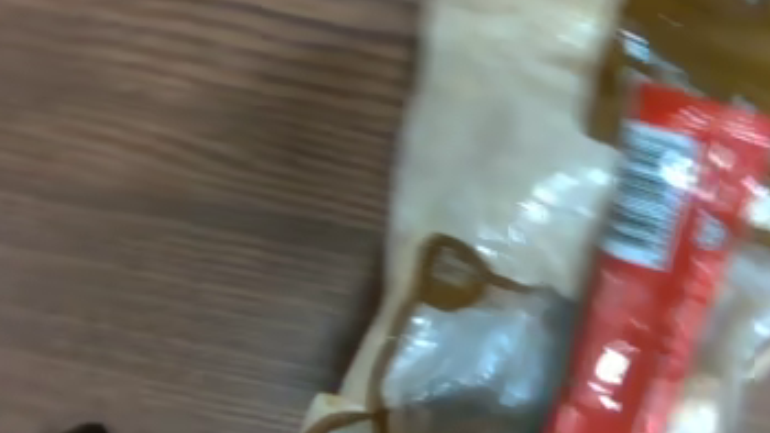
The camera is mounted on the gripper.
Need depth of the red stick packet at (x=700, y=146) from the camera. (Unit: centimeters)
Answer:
About 16.5 cm.
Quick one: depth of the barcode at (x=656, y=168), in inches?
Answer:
About 6.6 in.
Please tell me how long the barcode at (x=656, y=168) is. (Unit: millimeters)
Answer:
About 33 mm.
